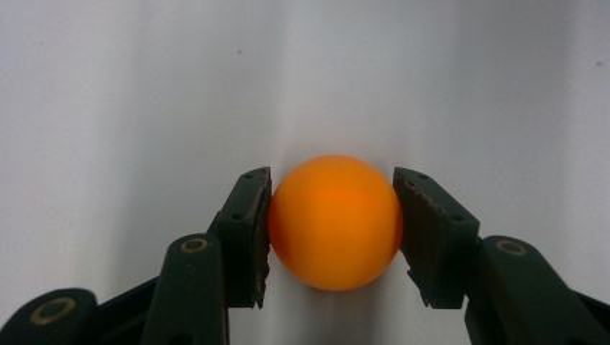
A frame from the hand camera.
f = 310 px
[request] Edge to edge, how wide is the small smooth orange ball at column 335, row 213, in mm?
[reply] About 34 millimeters
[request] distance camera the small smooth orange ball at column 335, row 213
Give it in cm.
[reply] About 7.1 centimeters
